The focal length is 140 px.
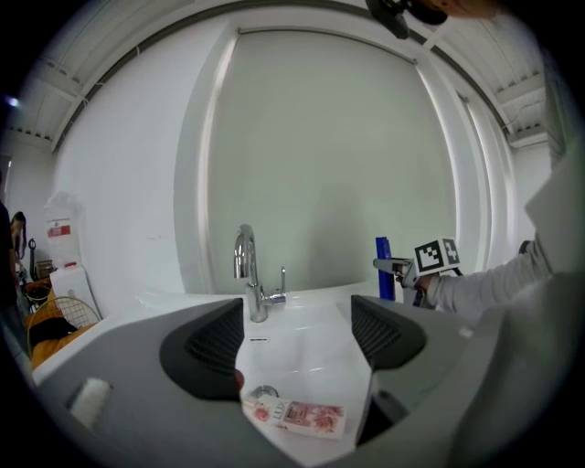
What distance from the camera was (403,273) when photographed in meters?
0.254

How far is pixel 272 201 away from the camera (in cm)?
51.8

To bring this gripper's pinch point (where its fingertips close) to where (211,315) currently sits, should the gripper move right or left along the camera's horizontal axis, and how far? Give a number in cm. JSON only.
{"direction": "left", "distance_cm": 5.0}

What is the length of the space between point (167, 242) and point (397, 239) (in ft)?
2.997

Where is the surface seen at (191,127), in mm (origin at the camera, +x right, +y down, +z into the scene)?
(-387, -394, 367)

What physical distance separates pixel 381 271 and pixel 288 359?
317mm

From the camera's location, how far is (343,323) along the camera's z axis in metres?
0.310

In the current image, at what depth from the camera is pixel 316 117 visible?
0.507 m

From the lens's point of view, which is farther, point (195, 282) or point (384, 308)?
point (195, 282)

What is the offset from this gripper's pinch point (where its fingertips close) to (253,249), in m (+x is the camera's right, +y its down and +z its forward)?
(-0.102, -0.015, 0.194)

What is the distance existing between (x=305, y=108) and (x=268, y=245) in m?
0.637

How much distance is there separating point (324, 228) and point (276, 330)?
15.40 inches

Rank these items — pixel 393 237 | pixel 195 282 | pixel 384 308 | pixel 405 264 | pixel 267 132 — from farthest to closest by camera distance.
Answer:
pixel 393 237
pixel 267 132
pixel 195 282
pixel 405 264
pixel 384 308

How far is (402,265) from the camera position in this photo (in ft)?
0.845

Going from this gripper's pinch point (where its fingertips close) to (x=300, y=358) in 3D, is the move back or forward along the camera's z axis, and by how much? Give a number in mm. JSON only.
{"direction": "forward", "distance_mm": 136}

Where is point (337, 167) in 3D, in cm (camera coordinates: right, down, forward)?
(17.8, -26.9, 52.7)

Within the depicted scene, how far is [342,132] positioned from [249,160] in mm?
422

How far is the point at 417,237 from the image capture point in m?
0.576

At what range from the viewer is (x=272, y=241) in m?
0.527

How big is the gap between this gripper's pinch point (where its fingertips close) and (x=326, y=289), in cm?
32.9

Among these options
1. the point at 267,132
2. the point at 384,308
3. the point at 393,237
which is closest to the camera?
the point at 384,308

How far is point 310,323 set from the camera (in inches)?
12.42

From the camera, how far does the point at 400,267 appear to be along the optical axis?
0.262m

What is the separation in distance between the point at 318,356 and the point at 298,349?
0.050 metres

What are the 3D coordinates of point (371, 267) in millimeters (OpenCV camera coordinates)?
(345, 158, 563)

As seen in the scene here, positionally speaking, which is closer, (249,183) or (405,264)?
(405,264)

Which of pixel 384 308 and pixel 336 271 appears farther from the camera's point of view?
pixel 336 271
